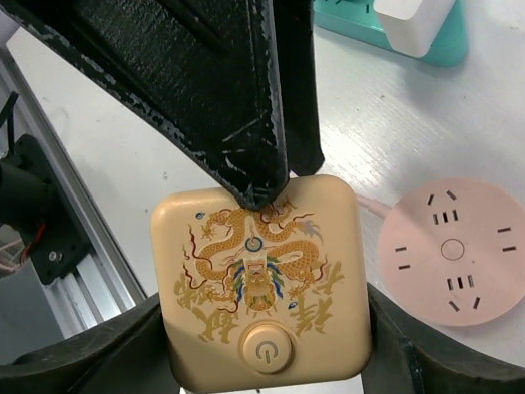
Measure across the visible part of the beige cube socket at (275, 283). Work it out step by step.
Physical size: about 5.4 cm
Edges: (160, 298), (364, 273)
Size in the image = sqrt((364 - 160)^2 + (298 - 273)^2) = 206 px
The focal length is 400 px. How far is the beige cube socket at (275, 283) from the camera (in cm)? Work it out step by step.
Depth = focal length * physical size / size in the image = 400 * 5.4 / 206 = 10.5 cm
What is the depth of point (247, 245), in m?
0.10
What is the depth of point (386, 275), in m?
0.27
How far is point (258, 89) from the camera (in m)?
0.09
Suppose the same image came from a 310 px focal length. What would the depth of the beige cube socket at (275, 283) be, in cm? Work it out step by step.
Depth = focal length * physical size / size in the image = 310 * 5.4 / 206 = 8.1 cm
